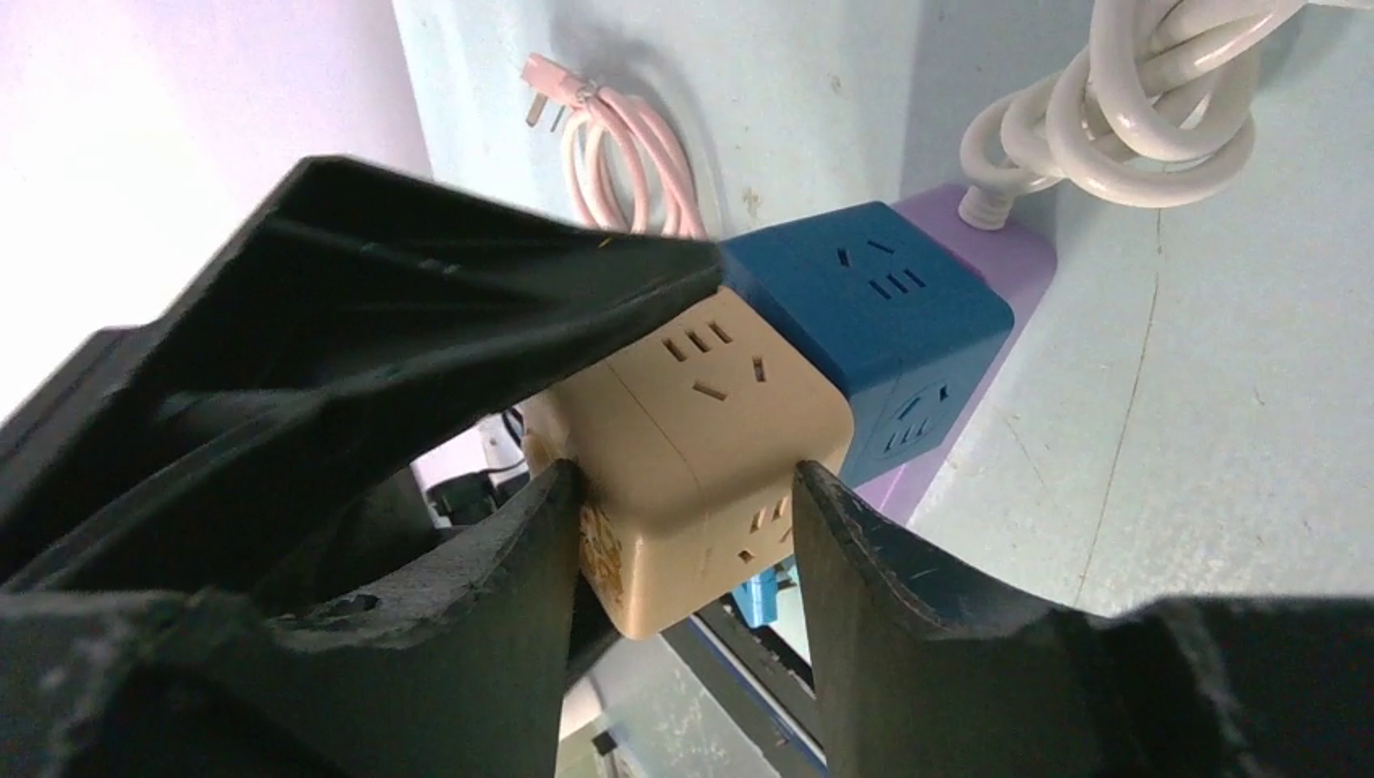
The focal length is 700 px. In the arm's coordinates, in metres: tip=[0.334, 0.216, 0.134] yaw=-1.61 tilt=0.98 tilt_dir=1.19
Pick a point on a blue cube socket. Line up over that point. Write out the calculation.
Blue cube socket: pixel (870, 299)
Spot straight below the gripper: (1031, 310)
Gap right in the image ≈ -0.011 m
Gap up in the image ≈ 0.018 m
Image right, in the arm's axes = (cos(yaw), sin(yaw)) = (cos(-1.61), sin(-1.61)) = (-0.039, -0.999)
Image up, in the arm's axes = (-sin(yaw), cos(yaw)) = (0.999, -0.039)
Move = gap right · image right + gap up · image up = -0.011 · (-0.039, -0.999) + 0.018 · (0.999, -0.039) = (0.018, 0.010) m
Goal = tip + move = (0.334, 0.216) + (0.018, 0.010) = (0.352, 0.226) m
Distance to move = √(0.018² + 0.010²) = 0.021 m
Lined up to begin with (within 0.02 m)? 0.021 ≥ 0.02, so no
